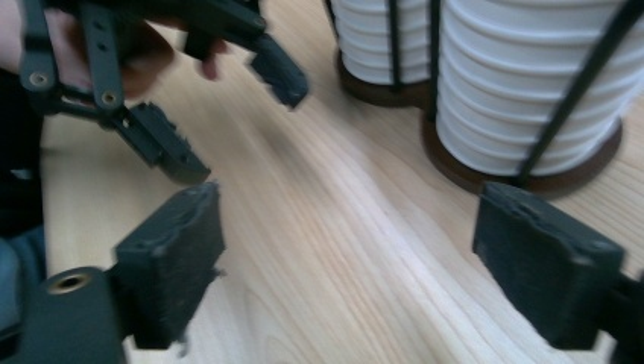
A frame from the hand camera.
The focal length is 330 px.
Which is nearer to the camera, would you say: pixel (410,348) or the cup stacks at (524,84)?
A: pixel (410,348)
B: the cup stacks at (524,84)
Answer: B
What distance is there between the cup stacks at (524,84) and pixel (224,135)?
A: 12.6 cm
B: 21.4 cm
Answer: B
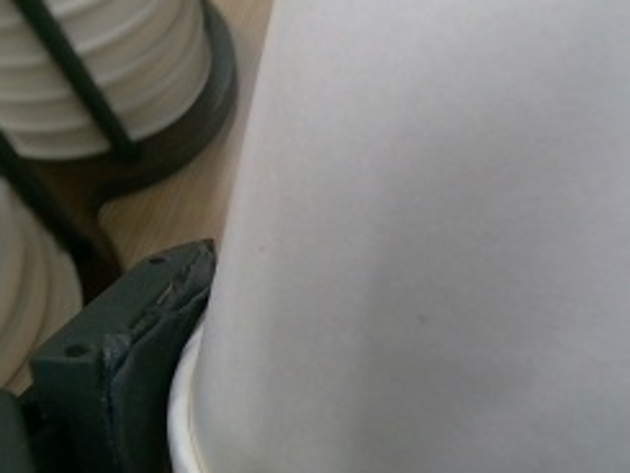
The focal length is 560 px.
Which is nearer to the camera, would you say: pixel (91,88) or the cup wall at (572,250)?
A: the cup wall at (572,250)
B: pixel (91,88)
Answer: A
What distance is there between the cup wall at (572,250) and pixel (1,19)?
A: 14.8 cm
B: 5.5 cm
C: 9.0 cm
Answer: A
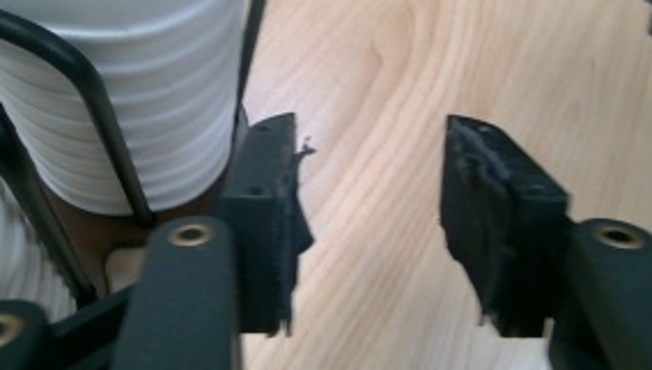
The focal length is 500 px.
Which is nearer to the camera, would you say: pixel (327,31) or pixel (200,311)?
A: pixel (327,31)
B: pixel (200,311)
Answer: B
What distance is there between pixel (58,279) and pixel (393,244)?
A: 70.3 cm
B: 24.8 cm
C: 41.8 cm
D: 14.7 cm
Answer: D
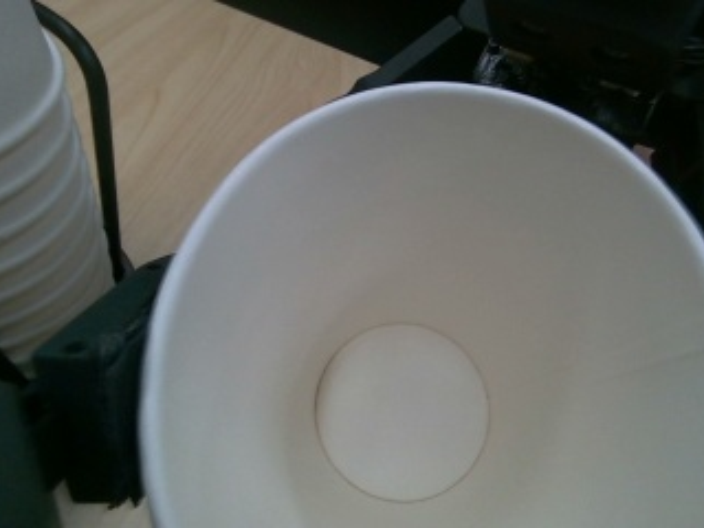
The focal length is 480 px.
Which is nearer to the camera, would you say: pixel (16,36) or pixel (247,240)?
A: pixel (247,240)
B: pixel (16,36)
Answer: A
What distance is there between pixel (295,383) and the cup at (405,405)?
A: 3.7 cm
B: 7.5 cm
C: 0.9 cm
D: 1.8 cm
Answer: A
